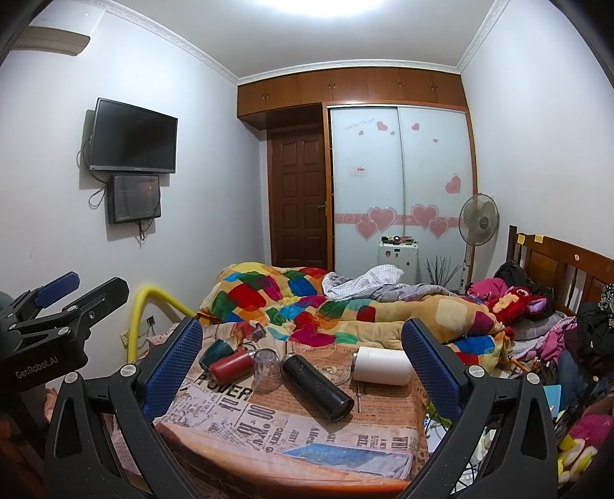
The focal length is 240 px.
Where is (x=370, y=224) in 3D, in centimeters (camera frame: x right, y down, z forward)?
(71.5, -29.3, 231.0)

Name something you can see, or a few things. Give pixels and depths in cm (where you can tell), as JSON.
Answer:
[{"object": "colourful patchwork quilt", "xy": [345, 311], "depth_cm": 101.1}, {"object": "clear glass cup", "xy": [268, 368]}, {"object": "red flask", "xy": [231, 367], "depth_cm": 52.6}, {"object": "black flask", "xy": [318, 387], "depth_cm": 43.3}, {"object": "newspaper-print cloth", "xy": [268, 425], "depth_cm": 39.3}, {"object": "dark green cup", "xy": [216, 351], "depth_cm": 56.4}]

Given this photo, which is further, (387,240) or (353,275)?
(353,275)

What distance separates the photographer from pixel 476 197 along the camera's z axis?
1483 millimetres

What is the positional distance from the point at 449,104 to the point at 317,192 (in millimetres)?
1984

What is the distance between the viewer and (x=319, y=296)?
1.180 m

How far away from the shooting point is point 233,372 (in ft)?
1.706

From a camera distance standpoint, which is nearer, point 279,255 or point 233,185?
point 233,185

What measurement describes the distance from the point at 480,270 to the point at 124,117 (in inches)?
124.41

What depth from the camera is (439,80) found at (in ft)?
5.550

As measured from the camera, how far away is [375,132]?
2.092m

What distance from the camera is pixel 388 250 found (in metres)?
1.976

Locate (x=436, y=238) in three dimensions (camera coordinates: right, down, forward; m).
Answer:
(1.370, -0.157, 2.106)

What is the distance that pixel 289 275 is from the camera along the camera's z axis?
139.3 cm

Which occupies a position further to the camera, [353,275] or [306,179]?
[306,179]

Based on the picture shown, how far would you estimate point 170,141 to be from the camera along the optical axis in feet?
4.650

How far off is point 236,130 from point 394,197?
6.280ft

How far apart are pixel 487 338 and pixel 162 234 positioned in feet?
6.522
